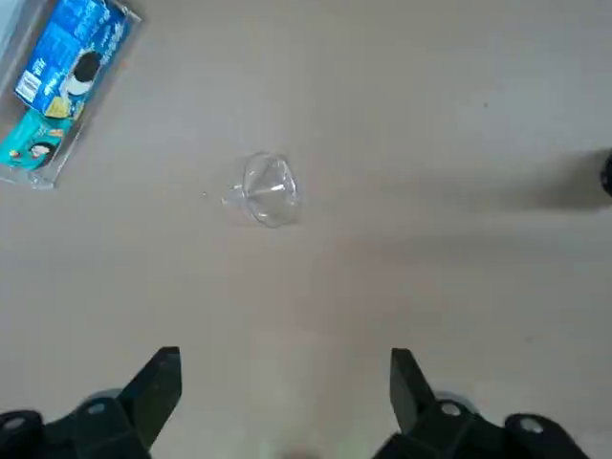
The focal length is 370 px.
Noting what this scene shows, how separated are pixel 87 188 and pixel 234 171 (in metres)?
0.250

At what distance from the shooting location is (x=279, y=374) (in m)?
0.666

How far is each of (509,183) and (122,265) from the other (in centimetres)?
64.6

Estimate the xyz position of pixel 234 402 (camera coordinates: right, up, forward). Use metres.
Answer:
(-0.135, -0.310, 0.685)

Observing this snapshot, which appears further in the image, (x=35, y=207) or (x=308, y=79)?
(x=35, y=207)

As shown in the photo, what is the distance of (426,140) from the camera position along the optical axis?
1.843 ft

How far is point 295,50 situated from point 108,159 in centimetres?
34.2

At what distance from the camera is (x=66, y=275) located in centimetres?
64.7

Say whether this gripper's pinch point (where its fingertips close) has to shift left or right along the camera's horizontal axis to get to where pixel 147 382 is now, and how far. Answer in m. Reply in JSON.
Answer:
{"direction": "left", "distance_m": 0.041}

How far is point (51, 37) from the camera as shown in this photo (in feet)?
1.616

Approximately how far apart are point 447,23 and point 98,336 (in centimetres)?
77.0

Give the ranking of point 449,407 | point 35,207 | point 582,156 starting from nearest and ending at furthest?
point 449,407
point 582,156
point 35,207

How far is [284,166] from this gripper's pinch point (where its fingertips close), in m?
0.455

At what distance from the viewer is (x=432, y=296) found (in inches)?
24.27

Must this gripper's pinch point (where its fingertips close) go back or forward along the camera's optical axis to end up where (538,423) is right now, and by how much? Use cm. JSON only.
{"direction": "back", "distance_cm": 6.7}

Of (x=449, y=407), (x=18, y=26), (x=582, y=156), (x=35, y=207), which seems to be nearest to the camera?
(x=449, y=407)

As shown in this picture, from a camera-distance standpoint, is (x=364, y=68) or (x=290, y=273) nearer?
(x=364, y=68)

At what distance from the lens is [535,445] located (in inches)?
3.29

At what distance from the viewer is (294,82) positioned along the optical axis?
554 mm

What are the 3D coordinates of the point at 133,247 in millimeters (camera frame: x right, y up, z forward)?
(-296, -21, 627)

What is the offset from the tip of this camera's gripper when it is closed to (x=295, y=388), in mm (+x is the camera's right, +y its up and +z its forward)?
(-13, -229, 515)

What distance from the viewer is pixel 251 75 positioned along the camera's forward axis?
1.822 feet

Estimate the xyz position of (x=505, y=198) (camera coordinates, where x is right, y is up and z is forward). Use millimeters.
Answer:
(308, 57, 574)

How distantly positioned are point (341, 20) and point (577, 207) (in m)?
0.457

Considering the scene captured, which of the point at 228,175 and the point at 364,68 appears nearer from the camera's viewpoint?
the point at 364,68

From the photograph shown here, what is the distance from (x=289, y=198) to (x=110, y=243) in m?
0.317

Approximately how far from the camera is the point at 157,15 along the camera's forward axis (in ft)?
1.785
